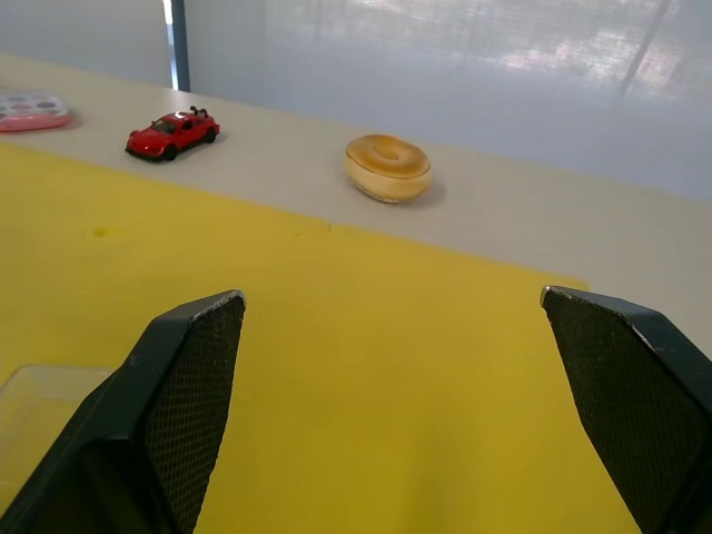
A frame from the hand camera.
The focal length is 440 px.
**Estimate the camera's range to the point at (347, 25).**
It's roughly 71.8 cm from the lens.

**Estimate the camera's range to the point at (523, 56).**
It's roughly 68.0 cm from the lens.

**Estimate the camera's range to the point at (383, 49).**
It's roughly 72.2 cm from the lens.

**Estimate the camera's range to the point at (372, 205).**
It's roughly 41.5 cm from the lens.

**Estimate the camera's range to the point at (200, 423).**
It's roughly 7.3 cm from the lens.

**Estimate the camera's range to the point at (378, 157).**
It's roughly 44.2 cm from the lens.

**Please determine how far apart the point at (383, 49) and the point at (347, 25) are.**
~7.1 cm

